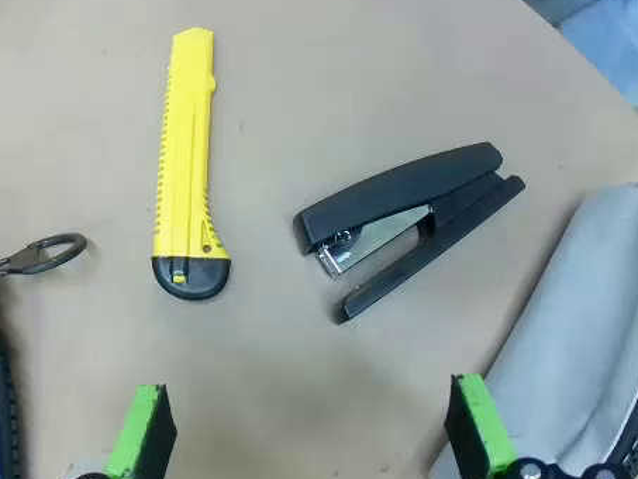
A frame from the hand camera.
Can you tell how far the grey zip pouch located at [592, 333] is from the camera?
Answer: Estimated at 235 mm.
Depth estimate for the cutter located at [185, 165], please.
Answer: The cutter located at [185, 165] sits about 239 mm away.
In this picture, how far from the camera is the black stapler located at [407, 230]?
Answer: That's 269 mm.
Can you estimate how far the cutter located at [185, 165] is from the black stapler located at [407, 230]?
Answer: It comes to 121 mm.
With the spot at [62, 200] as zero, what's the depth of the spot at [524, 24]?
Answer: The spot at [524, 24] is 81 mm farther back.
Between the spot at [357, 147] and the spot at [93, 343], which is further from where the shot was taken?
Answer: The spot at [357, 147].
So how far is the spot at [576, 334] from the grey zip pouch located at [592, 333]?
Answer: My estimate is 9 mm.
